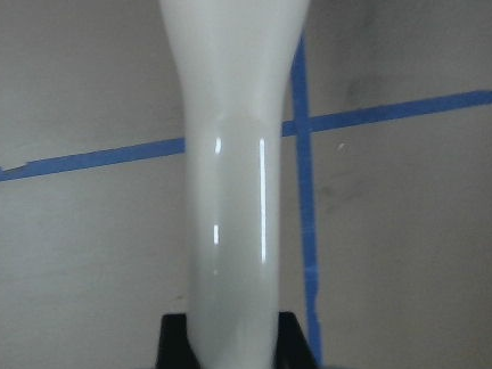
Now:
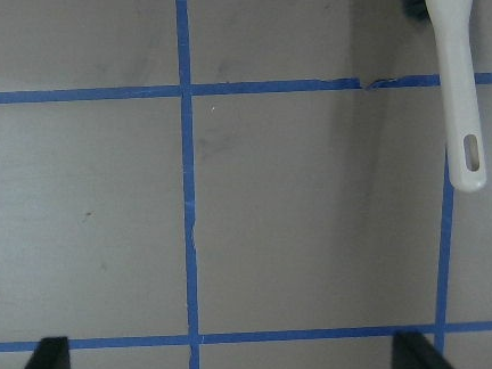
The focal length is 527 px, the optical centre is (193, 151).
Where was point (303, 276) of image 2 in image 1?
[457, 334]
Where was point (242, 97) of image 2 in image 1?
[379, 126]
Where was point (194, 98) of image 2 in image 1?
[314, 135]
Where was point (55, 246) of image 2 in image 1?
[140, 340]
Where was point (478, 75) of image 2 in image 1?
out of view
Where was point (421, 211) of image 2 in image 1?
out of view
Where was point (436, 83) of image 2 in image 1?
out of view
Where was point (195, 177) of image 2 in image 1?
[318, 236]
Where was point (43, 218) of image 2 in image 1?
[122, 309]
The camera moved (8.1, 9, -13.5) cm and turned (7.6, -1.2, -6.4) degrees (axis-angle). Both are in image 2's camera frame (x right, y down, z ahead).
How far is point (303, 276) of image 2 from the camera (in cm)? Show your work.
Same point in image 1: (457, 334)
Lens distortion: small
Without the rotation = (457, 334) rotated by (-7.6, 1.2, 6.4) degrees = (460, 451)
Parallax in y = 451 − 276 = 175 px
Pixels from centre = 451 − 151 = 300 px
Depth = (focal length × move down − pixels from centre × move ahead) / parallax = (527 × 9 − 300 × (-13.5)) / 175 = (4743 − (-4050)) / 175 = 8793 / 175 = 50.2 cm
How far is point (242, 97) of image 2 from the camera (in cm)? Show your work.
Same point in image 1: (379, 126)
Lens distortion: small
Without the rotation = (379, 126) rotated by (-7.6, 1.2, 6.4) degrees = (390, 218)
Parallax in x = 390 − 242 = 148 px
Pixels from centre = 390 − 193 = 197 px
Depth = (focal length × move right − pixels from centre × move ahead) / parallax = (527 × 8.1 − 197 × (-13.5)) / 148 = (4268.7 − (-2659.5)) / 148 = 6928.2 / 148 = 46.8 cm
